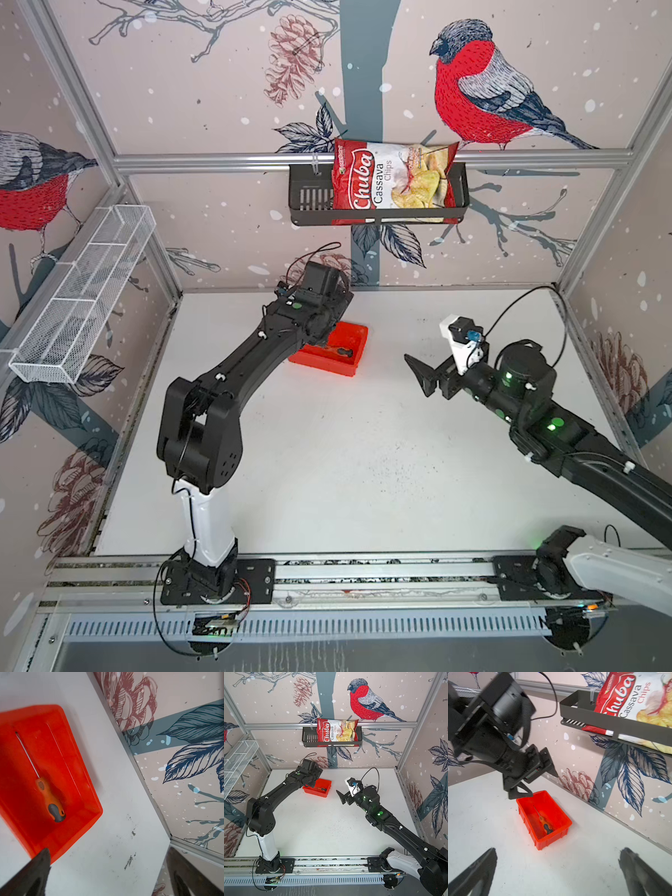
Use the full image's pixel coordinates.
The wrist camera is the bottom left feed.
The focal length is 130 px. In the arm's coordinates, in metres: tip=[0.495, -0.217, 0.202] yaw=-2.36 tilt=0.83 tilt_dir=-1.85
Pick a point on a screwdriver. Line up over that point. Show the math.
Screwdriver: pixel (47, 792)
Where the gripper would land: (36, 805)
Error right in the picture ≈ 0.016 m
Error up in the picture ≈ 0.021 m
Picture right, in the arm's axes = (cos(yaw), sin(yaw)) = (cos(-2.36), sin(-2.36)) = (-0.710, -0.704)
Picture up, in the arm's axes = (-sin(yaw), cos(yaw)) = (0.704, -0.710)
Move = error right × picture right + error up × picture up = 0.016 × (-0.710, -0.704) + 0.021 × (0.704, -0.710) = (0.003, -0.026) m
Target = tip + move = (0.495, -0.217) + (0.003, -0.026) = (0.498, -0.243) m
Length of the move = √(0.003² + (-0.026)²) = 0.026 m
Lined up before moving (within 0.02 m)? 0.026 ≥ 0.02, so no
